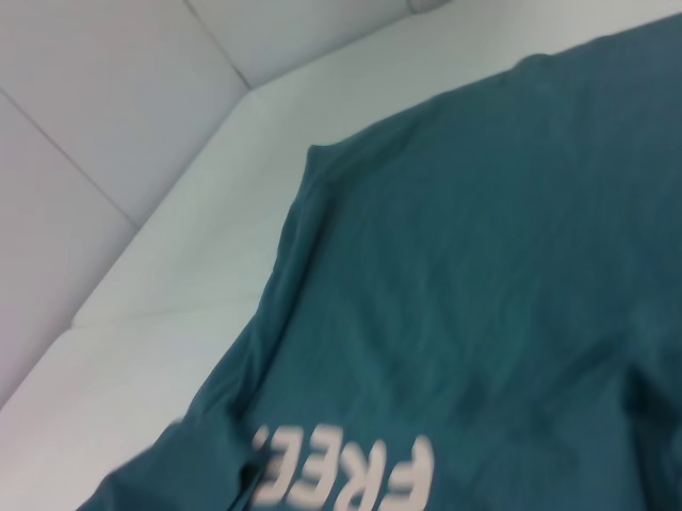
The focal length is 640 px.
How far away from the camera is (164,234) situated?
0.993 m

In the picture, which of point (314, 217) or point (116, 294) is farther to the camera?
point (116, 294)

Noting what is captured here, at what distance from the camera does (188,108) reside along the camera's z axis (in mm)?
1212

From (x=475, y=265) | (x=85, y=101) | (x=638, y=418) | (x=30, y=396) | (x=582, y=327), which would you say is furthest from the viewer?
(x=85, y=101)

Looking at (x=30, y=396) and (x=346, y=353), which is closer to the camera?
(x=346, y=353)

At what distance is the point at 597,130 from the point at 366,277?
22.6cm

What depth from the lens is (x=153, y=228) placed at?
1.046m

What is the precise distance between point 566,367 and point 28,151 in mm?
872

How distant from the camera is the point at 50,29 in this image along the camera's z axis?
40.01 inches

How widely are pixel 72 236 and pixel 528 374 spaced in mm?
821

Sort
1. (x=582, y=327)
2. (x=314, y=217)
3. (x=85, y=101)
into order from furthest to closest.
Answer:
(x=85, y=101), (x=314, y=217), (x=582, y=327)

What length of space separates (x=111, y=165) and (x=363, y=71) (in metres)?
0.444

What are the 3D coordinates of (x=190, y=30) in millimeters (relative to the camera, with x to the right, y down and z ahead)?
(-299, -432, 1235)

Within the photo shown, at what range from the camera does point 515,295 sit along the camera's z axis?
44.6cm

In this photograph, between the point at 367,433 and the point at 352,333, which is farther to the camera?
the point at 352,333

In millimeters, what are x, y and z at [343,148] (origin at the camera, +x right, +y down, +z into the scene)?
(-5, -138, 813)

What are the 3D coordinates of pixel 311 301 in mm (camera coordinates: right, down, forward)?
(-34, 42, 600)

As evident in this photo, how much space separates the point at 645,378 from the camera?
343 millimetres

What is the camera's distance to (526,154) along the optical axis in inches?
22.04

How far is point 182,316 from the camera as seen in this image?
2.446 ft

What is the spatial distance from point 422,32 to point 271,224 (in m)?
0.391

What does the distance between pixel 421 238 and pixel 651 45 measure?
26.3 cm

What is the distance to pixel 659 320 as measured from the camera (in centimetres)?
36.4
